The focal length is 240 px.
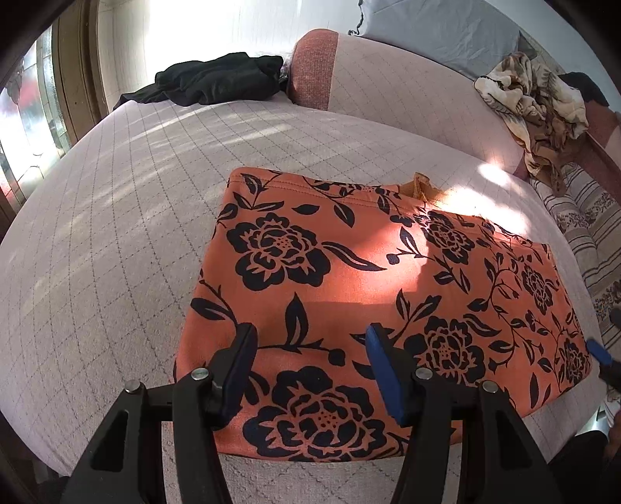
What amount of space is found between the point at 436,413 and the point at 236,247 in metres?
0.160

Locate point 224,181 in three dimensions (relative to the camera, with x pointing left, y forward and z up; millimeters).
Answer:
(99, 258, 99)

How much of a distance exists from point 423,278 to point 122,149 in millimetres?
493

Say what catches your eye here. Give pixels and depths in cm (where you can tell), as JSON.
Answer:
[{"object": "pale quilted mattress", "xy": [116, 232], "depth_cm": 19.3}, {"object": "striped floral cushion", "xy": [585, 221]}, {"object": "pink bolster", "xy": [388, 89], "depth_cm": 44.1}, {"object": "crumpled cream-and-brown blanket", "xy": [539, 97]}, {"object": "grey pillow", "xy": [438, 35]}, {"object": "orange floral garment", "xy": [349, 279], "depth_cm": 17.5}]

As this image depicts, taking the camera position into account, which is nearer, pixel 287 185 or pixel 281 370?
pixel 281 370

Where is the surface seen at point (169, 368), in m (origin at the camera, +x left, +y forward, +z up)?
(0.097, 0.135, -0.071)

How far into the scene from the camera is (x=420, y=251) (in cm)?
20.3

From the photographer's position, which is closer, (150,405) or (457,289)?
(150,405)

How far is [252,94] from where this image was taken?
0.405 meters

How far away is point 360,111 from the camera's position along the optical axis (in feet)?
1.616

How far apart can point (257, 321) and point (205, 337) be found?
3.4cm

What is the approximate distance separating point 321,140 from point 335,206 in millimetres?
199

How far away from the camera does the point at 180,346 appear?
0.122 m

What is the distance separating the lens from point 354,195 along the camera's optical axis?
237 millimetres

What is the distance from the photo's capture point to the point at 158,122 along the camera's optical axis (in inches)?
13.72

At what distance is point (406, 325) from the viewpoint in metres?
0.163

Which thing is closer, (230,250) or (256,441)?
(256,441)

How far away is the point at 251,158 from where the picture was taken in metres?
0.295
